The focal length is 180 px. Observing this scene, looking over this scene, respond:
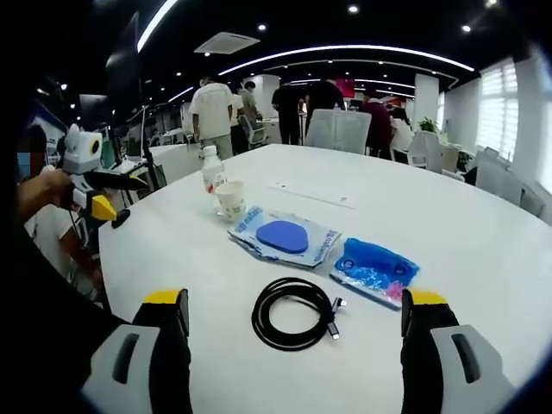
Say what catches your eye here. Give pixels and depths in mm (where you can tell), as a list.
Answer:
- large white round table [483, 242]
- small crinkled bright-blue plastic pouch [376, 269]: 265 mm
- coiled black cable [292, 314]
- dark-blue oval lid [283, 236]: 365 mm

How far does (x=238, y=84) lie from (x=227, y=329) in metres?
6.299

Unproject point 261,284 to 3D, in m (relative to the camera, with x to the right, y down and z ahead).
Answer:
(-0.049, 0.123, 0.287)

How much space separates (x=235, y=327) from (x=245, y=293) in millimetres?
63

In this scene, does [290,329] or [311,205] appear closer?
[290,329]

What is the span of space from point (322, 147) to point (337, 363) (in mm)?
1232

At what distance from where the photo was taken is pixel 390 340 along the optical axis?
0.180 m

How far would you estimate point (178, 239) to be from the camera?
1.269ft

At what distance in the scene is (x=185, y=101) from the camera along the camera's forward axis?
14.625 ft

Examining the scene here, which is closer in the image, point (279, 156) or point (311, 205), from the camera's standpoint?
point (311, 205)

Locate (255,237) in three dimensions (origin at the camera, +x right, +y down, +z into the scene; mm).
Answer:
(-73, 56, 372)

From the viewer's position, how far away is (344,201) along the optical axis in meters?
0.513

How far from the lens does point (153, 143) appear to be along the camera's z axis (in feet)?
12.771

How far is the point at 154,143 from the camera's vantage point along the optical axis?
3.919m

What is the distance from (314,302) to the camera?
247mm

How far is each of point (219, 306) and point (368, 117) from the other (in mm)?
1190

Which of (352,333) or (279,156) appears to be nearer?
(352,333)

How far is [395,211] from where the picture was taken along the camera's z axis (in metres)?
0.455
